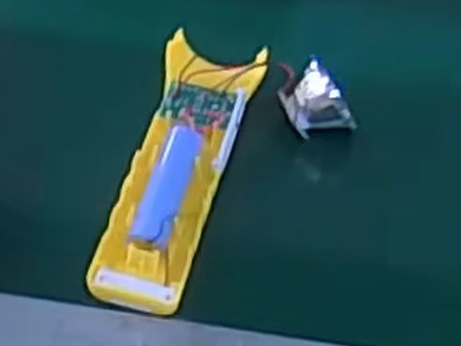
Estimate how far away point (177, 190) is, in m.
0.457
